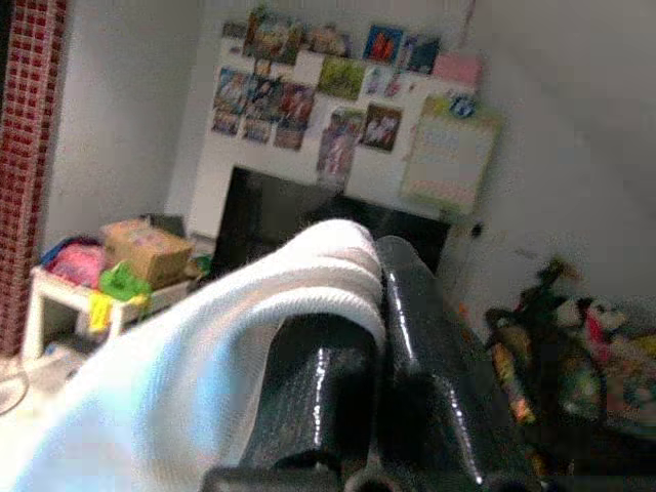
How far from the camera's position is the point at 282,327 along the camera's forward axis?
62mm

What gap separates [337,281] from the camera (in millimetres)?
64

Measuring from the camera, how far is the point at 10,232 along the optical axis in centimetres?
148.2

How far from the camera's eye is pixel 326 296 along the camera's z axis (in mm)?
60

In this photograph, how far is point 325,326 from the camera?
0.059m

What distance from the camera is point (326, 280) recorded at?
0.064m

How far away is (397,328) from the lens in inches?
2.40

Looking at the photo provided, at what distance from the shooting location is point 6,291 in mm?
1517
